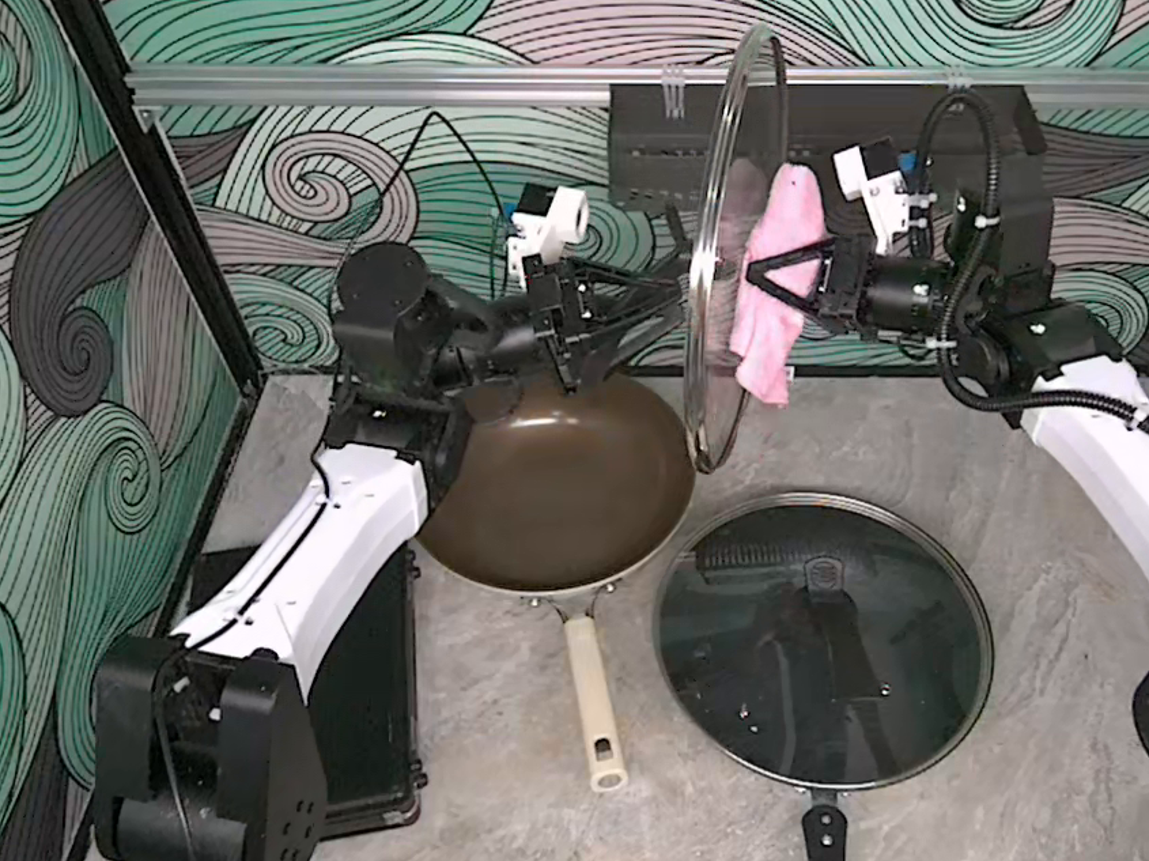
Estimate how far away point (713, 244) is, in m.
0.554
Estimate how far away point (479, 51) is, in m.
0.953
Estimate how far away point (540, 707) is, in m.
0.954
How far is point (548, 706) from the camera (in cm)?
94.8
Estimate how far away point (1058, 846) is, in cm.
86.4
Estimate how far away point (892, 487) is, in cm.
111.9
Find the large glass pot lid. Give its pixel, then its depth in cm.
(807, 637), 88.3 cm
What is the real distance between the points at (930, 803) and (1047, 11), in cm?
74.4
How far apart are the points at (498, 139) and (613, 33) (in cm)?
16.8
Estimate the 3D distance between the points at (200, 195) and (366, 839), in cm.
70.3
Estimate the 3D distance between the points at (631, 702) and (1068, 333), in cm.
53.1
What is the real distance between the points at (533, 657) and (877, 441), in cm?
47.5
